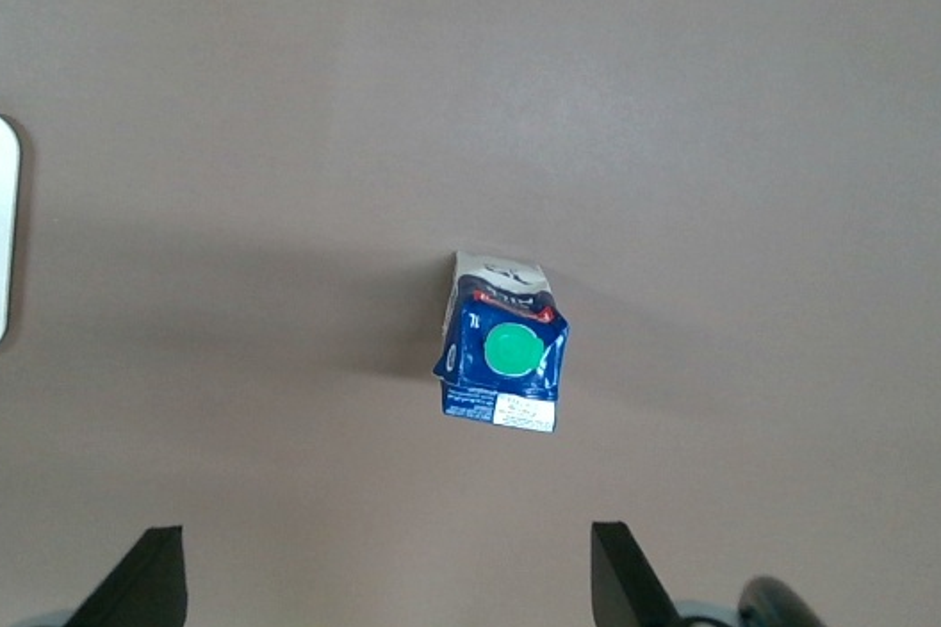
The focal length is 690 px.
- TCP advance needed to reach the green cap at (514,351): 25.3 cm
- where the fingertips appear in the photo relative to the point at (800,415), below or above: below
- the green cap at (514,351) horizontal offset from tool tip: right 6.2 cm
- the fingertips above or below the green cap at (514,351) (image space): below
